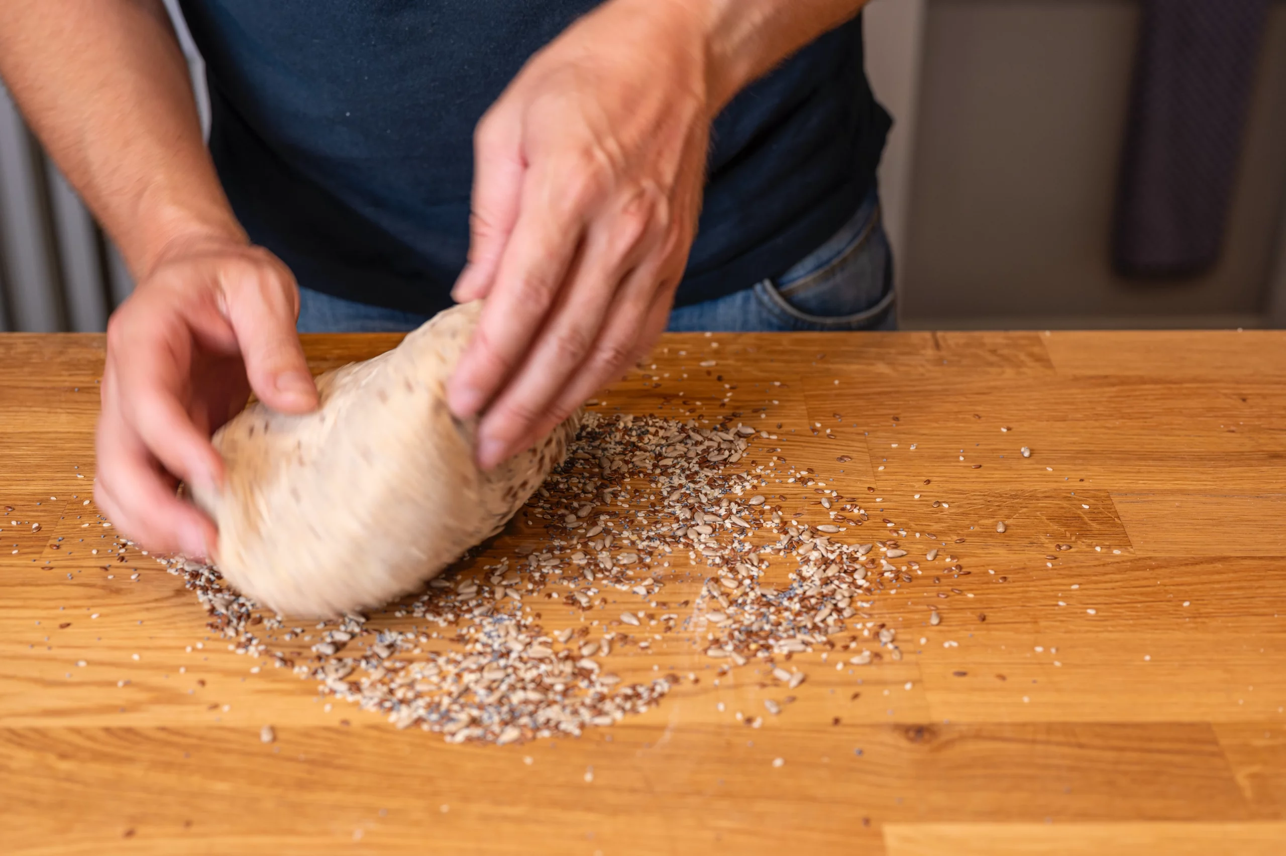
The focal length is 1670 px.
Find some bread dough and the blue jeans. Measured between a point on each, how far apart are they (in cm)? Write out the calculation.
Bread dough: pixel (366, 482), depth ≈ 72.4 cm
Blue jeans: pixel (767, 304), depth ≈ 102.6 cm
Offset across the image ≈ 22.0 cm
Depth offset = 102.6 − 72.4 = 30.2 cm
Distance = √(offset across the image² + depth offset²) = √(22.0² + 30.2²) = 37.4 cm
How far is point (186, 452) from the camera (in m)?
0.743
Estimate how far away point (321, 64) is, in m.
0.935
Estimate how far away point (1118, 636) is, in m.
0.752
